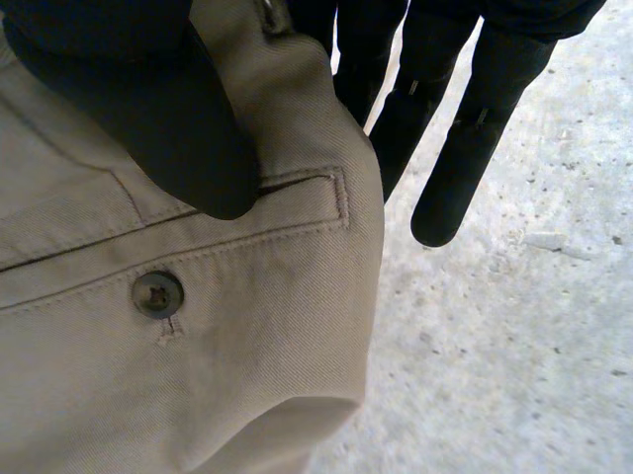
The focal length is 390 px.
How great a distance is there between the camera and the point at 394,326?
19.44 inches

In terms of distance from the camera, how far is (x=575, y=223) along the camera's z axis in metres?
0.458

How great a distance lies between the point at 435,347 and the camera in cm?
46.9

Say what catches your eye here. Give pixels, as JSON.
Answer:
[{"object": "pocket button", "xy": [159, 293]}]

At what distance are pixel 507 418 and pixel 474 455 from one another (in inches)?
2.20

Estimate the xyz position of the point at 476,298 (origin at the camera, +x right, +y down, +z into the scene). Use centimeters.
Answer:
(19.7, 7.9, 46.9)

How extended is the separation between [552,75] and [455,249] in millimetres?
286

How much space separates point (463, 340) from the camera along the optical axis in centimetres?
46.0

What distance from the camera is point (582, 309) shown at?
42.7 cm

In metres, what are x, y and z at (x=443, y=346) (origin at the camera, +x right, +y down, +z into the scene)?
(0.157, 0.135, 0.466)

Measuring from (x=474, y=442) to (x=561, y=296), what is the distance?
0.191 m

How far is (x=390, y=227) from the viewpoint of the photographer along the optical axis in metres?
0.538

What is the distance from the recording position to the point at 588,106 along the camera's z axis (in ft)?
1.651

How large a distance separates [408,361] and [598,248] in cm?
25.4

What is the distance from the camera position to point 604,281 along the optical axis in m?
0.427
